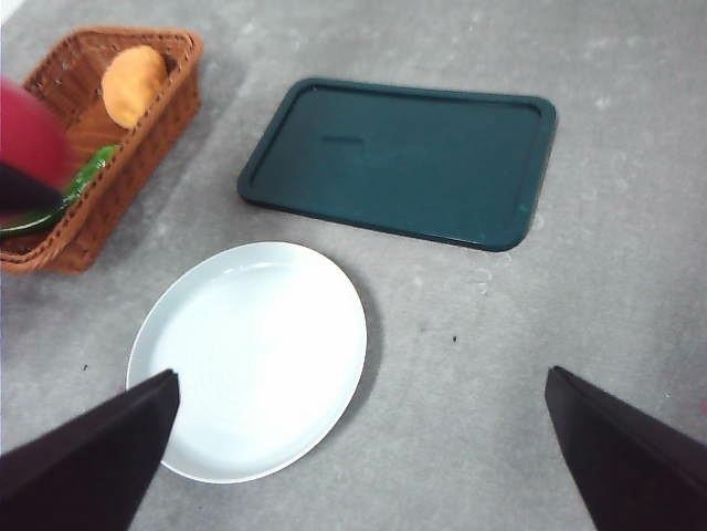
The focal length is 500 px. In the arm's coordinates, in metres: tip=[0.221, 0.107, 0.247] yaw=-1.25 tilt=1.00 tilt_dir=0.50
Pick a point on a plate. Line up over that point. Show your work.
Plate: pixel (251, 355)
Spot straight below the gripper: (458, 521)
Gap right in the image: about -0.144 m
Gap up in the image: about 0.114 m
Image right, in the arm's axes = (cos(yaw), sin(yaw)) = (cos(-1.25), sin(-1.25)) = (0.315, -0.949)
Image up, in the arm's axes = (-sin(yaw), cos(yaw)) = (0.949, 0.315)
Move = gap right * image right + gap up * image up = -0.144 * (0.315, -0.949) + 0.114 * (0.949, 0.315) = (0.063, 0.173) m
Goal = tip + move = (0.221, 0.107) + (0.063, 0.173) = (0.284, 0.280) m
Distance to move = sqrt(0.063^2 + 0.173^2) = 0.184 m
Lined up already (within 0.02 m)? 0.184 >= 0.02, so no
